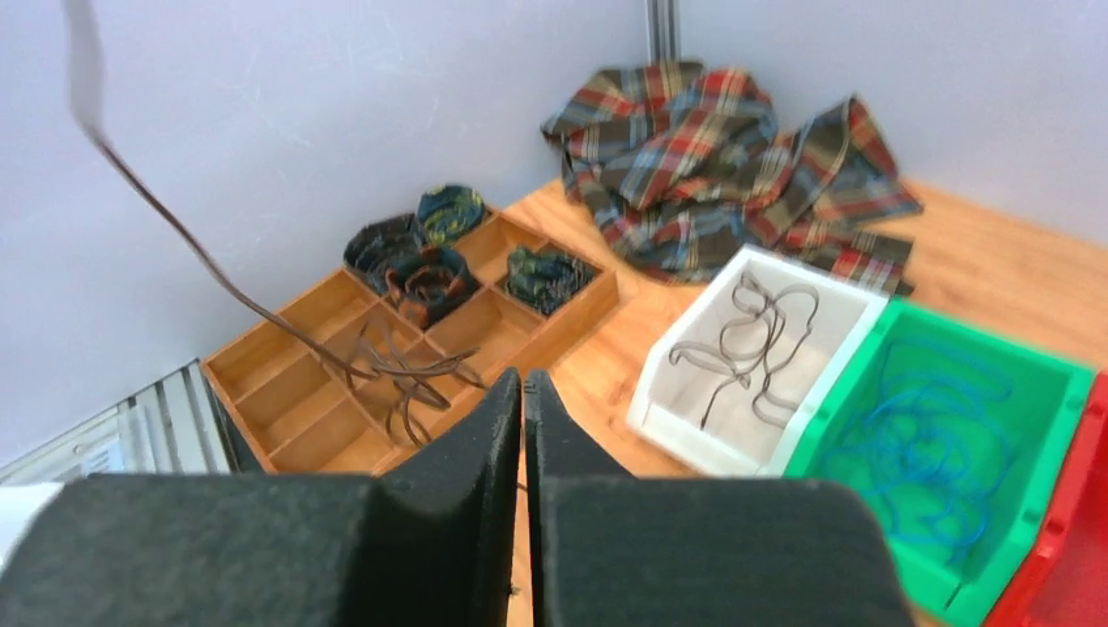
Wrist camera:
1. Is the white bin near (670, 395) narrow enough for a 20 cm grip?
yes
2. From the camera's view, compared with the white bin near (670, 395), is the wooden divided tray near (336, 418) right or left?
left
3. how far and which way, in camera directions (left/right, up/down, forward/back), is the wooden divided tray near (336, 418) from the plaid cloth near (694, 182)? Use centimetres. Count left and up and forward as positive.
35.1, -23.9, -12.9
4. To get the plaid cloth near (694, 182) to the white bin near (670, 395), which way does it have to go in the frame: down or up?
down
